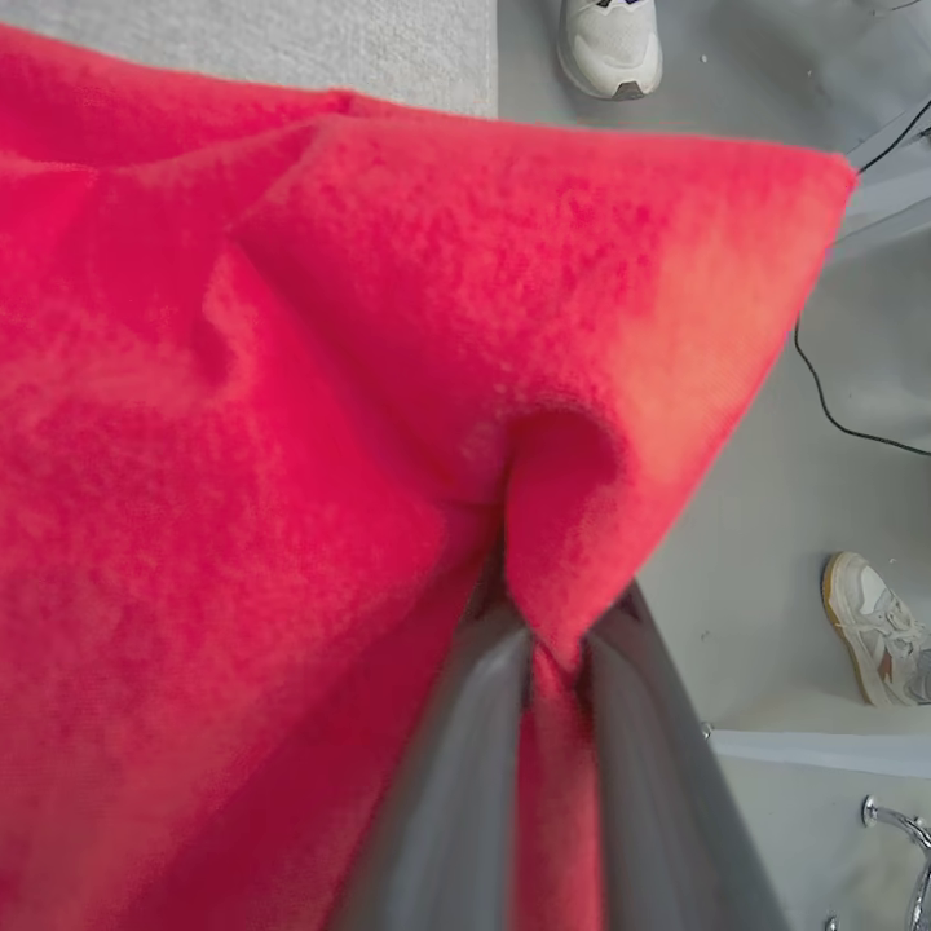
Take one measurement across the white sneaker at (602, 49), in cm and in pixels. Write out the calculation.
Real size ≈ 10.7 cm
Endpoints: (559, 49), (661, 49)
Size in pixels = 661 - 559 = 102 px
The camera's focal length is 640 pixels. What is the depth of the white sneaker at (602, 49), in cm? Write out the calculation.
Depth = focal length · real size / size in pixels = 640 · 10.7 / 102 = 67.1 cm
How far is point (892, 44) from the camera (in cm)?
127.1
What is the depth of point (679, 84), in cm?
89.0
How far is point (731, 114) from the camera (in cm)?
95.9
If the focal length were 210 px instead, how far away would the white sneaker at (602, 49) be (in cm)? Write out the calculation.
Depth = focal length · real size / size in pixels = 210 · 10.7 / 102 = 22.0 cm
